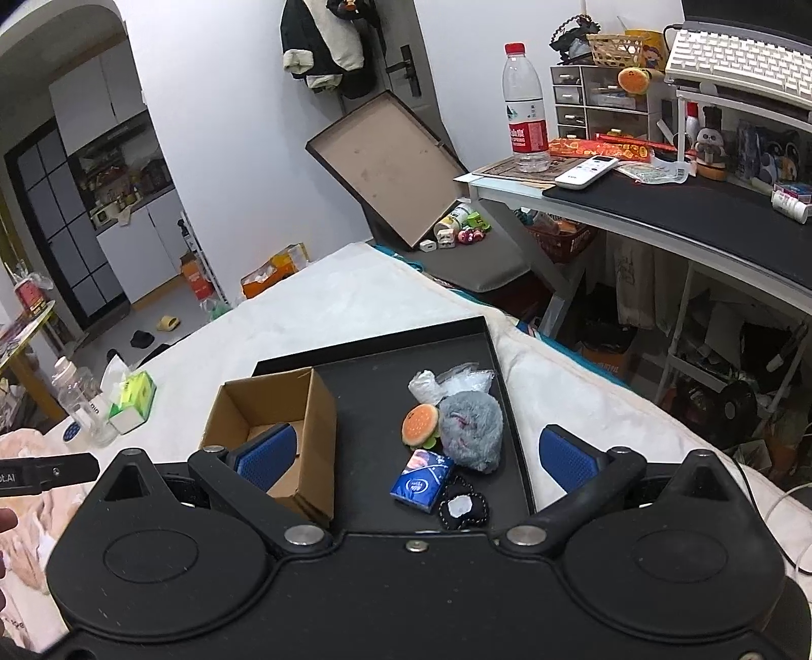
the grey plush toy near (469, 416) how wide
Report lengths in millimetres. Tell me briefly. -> I'd put it at 68 mm.
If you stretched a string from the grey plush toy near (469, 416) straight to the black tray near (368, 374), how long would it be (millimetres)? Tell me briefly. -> About 233 mm.
